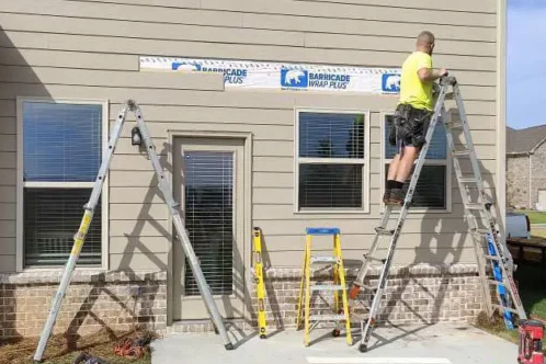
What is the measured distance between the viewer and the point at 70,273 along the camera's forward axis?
5.12 m

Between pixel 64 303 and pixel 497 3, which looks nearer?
pixel 64 303

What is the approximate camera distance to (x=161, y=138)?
599cm

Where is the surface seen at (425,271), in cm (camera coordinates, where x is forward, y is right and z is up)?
(648, 173, -101)

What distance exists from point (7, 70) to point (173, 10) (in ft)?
5.78

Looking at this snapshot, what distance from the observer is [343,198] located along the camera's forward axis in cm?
643

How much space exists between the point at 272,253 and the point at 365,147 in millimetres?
1582

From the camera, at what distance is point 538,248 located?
969 centimetres

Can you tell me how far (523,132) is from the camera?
46.0 metres

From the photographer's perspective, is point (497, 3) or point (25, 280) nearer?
point (25, 280)

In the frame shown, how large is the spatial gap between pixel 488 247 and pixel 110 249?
4122 millimetres

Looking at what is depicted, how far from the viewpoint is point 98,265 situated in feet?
19.3

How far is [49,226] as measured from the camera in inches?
229

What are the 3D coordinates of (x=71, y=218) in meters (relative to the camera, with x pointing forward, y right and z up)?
(5.86, -2.04, -0.37)

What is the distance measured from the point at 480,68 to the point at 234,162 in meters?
3.10

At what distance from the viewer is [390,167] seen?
591cm

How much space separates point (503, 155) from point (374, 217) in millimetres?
1760

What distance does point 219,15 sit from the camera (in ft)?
20.2

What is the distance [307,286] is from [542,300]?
4.66 metres

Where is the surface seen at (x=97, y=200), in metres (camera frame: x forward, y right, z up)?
(5.31, -1.62, -0.17)

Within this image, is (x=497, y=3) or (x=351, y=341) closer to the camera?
(x=351, y=341)
